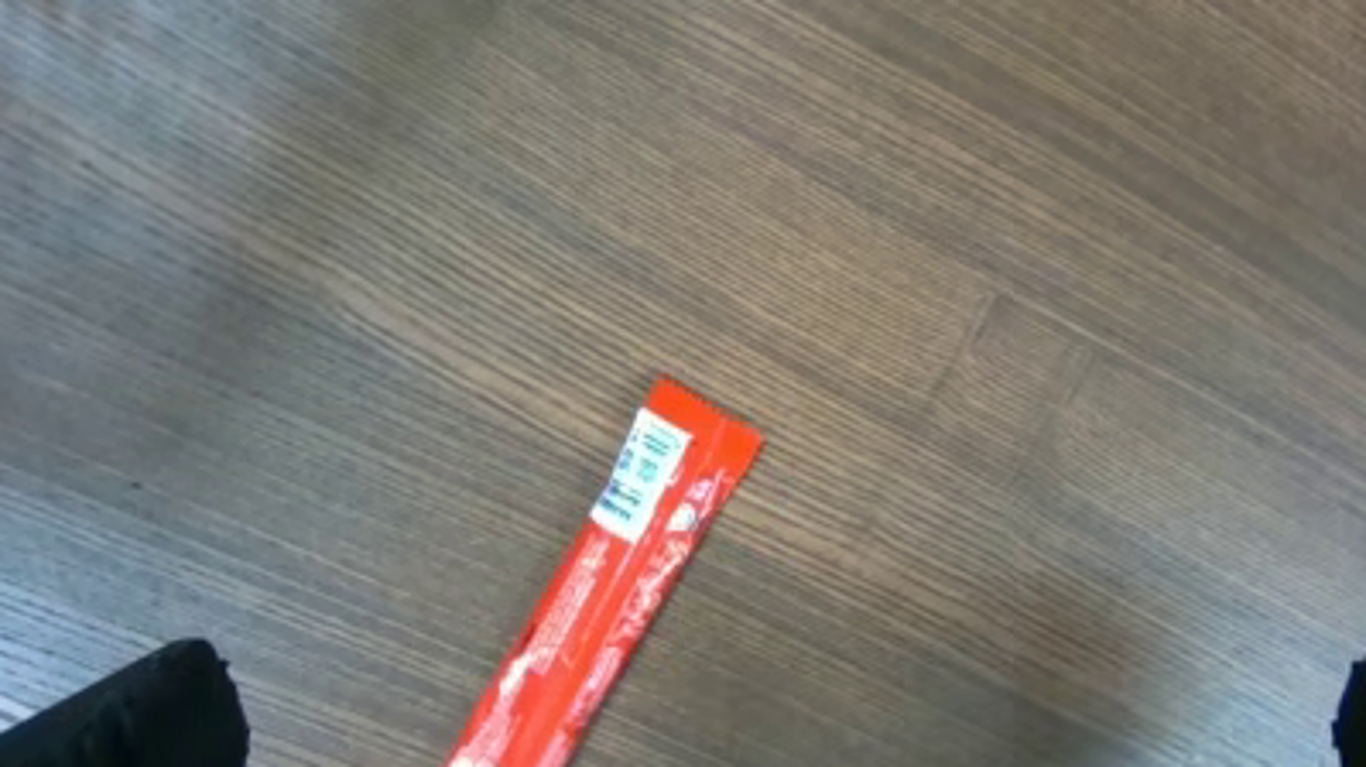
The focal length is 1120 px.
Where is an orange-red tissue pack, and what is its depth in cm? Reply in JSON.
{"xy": [693, 446], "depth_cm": 31.4}
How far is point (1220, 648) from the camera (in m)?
0.35
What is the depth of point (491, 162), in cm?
30.3
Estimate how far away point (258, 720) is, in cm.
29.1
